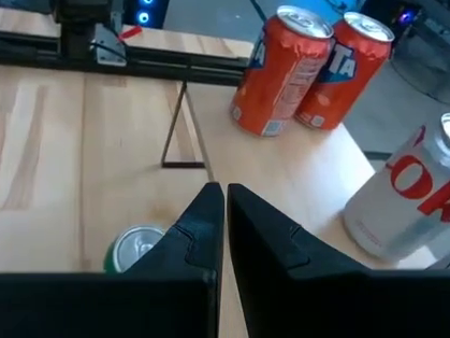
### To widen the gap between the orange can @ (292, 47) and the green Sprite can @ (138, 240) by nudging only the green Sprite can @ (138, 240), which side of the green Sprite can @ (138, 240) do you touch, right or left, in the camera's view? Answer in JSON.
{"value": "right"}

### The arm sets a ruler down so it separates the orange can @ (292, 47) from the green Sprite can @ (138, 240). Which side of the ruler is the orange can @ (292, 47) on in the image, right or left? Answer in JSON.
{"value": "right"}

